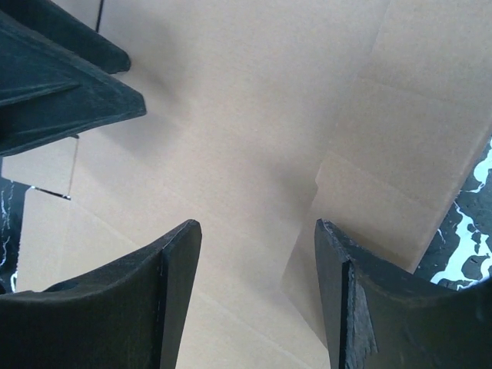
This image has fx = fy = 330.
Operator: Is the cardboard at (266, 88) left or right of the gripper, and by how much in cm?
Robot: right: 0.5 cm
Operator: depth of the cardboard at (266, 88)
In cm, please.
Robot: 19.9 cm
